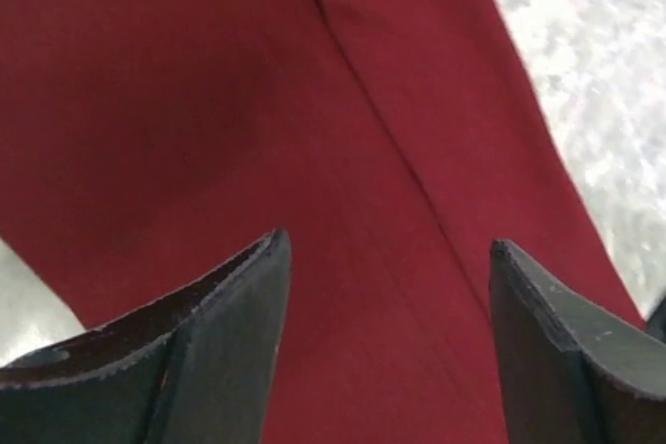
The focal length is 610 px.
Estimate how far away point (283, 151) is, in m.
0.26
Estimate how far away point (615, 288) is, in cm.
41.7
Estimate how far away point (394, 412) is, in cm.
30.9
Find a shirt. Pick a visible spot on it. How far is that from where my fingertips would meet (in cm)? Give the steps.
Where the fingertips would meet: at (387, 251), depth: about 14.9 cm
Shirt: at (150, 35), depth: about 22.3 cm
Ahead = object depth - fingertip depth = 22.3 - 14.9 = 7.4 cm
Right of the fingertips: about -9.0 cm
Down from the fingertips: about -7.0 cm
Straight-line distance = sqrt(ahead^2 + right^2 + down^2) = sqrt(7.4^2 + (-9.0)^2 + (-7.0)^2) = 13.6 cm
